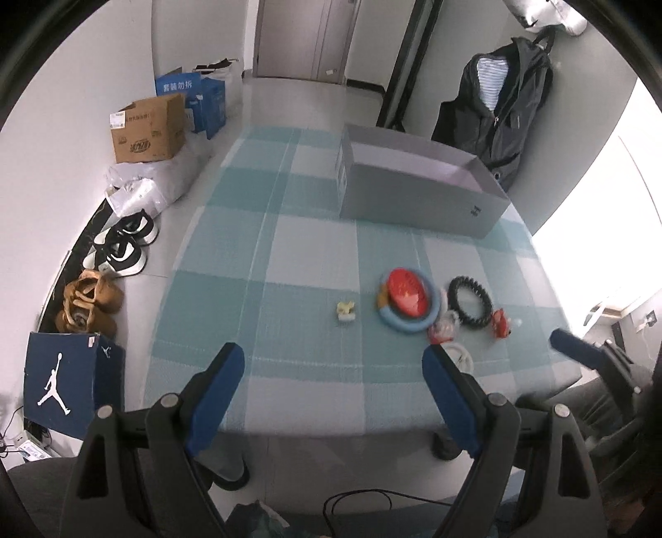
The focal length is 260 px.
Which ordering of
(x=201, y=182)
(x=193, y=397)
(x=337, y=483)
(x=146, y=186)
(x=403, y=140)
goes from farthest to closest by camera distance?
(x=201, y=182) → (x=146, y=186) → (x=337, y=483) → (x=403, y=140) → (x=193, y=397)

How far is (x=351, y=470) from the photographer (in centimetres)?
47.2

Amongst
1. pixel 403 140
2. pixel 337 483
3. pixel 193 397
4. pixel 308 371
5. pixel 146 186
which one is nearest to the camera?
pixel 193 397

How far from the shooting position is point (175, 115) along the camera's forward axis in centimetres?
61.4

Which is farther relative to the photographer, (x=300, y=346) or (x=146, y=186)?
(x=146, y=186)

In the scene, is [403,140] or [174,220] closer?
[403,140]

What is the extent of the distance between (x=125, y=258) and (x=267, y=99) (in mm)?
1480

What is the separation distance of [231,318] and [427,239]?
19.8 cm

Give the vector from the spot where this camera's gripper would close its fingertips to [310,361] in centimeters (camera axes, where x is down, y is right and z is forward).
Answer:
(1.7, -1.4, 3.0)

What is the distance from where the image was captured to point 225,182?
24.1 cm

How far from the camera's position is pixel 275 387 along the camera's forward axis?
148mm

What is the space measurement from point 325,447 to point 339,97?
82.46 inches

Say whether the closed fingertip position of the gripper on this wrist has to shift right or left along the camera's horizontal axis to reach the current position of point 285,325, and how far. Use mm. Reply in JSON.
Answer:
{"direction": "left", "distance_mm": 32}

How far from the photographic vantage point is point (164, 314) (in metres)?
0.16

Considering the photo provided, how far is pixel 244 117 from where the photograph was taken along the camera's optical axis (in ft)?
3.91

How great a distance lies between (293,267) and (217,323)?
7.2 cm

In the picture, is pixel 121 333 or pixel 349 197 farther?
pixel 121 333

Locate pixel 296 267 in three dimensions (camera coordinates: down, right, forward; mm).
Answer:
(-11, -28, 200)

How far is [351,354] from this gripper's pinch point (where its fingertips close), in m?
0.04

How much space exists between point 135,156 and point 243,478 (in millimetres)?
1041

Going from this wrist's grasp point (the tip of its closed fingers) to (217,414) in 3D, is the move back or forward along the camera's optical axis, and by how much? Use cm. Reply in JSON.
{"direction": "back", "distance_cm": 5.6}

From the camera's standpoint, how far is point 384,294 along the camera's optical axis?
0.19m

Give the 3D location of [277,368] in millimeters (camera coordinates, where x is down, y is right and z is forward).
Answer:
(56, -35, 155)

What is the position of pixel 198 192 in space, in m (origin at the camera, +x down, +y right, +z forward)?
(-0.330, -0.492, 0.805)

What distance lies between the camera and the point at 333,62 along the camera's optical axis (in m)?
1.64

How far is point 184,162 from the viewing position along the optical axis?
0.73 meters
